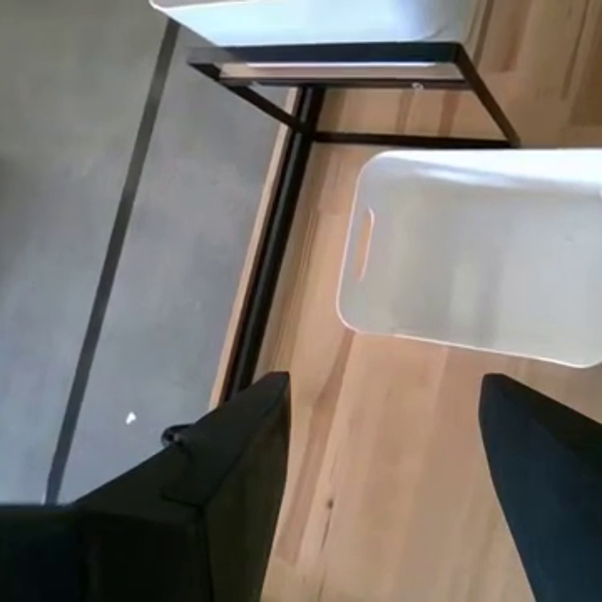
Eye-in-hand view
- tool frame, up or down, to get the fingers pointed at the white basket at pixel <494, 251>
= down
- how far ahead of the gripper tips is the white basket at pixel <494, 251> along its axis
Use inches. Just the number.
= 13.2
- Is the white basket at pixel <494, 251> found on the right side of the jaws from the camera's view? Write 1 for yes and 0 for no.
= 1
